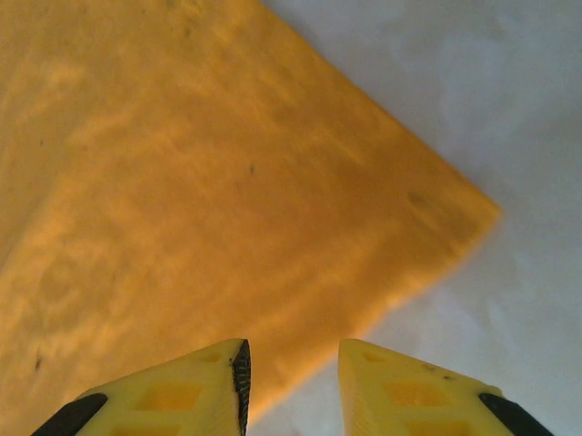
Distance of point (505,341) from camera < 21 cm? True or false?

true

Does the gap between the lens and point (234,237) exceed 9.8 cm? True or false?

true

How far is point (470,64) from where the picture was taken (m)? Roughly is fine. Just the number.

0.12

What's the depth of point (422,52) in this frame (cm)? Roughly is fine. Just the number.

12

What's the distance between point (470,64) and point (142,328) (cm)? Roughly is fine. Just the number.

18

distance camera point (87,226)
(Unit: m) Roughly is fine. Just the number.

0.19

